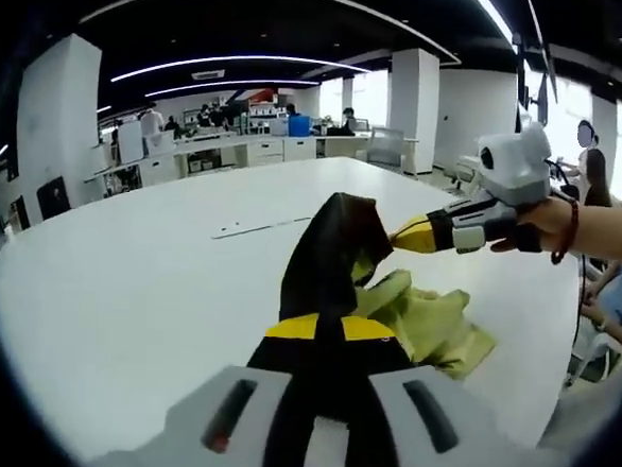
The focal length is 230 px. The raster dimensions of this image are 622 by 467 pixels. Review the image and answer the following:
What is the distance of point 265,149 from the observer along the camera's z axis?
85.54 inches

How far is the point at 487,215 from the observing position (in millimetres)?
178

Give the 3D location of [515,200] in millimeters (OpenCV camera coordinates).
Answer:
(200, -30, 149)

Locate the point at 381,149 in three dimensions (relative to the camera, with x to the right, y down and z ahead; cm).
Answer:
(90.9, -109.4, 266.4)

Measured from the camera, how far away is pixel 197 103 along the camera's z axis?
16.792ft

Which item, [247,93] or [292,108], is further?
[247,93]

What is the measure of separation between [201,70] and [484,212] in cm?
617.8

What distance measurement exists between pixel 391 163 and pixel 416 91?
212.4 cm

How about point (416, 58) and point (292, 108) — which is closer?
point (416, 58)

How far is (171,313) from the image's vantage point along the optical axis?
24.4cm

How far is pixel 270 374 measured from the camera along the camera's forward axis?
0.066 m

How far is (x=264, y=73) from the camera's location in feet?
16.996

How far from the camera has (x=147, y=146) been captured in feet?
5.104

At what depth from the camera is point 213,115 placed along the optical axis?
4.572 m

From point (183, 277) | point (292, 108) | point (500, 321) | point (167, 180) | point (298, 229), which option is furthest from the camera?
point (292, 108)

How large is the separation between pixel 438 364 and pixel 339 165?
3.086 feet

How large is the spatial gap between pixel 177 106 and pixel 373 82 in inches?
220.34
